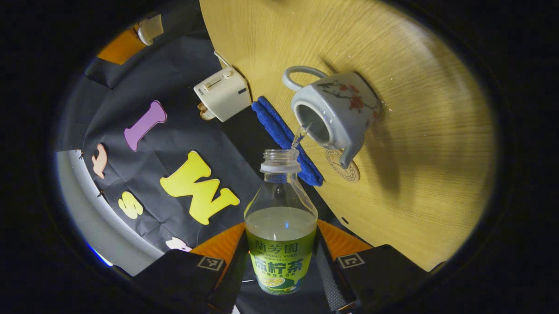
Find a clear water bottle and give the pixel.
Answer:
(281, 208)

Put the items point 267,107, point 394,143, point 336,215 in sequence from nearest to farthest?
point 394,143, point 267,107, point 336,215

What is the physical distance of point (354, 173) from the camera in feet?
0.865

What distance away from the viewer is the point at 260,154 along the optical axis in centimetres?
62.8

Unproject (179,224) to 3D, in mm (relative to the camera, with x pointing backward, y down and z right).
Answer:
(-594, 420, -552)

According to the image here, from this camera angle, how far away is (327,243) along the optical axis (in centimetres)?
8.3

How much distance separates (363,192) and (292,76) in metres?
0.294

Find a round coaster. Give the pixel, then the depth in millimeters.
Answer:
[350, 172], 275 millimeters

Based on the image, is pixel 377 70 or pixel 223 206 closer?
pixel 377 70

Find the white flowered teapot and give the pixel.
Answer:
(334,111)

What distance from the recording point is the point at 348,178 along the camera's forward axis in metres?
0.297

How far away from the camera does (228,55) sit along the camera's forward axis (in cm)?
33.9

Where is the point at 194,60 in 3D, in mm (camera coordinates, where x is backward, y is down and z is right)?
(-492, -552, -419)

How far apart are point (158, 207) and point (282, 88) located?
86.6 cm

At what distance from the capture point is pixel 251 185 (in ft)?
2.063

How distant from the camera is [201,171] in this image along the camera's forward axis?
1.930ft

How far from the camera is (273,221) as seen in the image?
3.49 inches

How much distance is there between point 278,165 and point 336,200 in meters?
0.481

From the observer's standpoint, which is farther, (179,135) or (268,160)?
(179,135)

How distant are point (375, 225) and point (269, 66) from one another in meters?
0.509
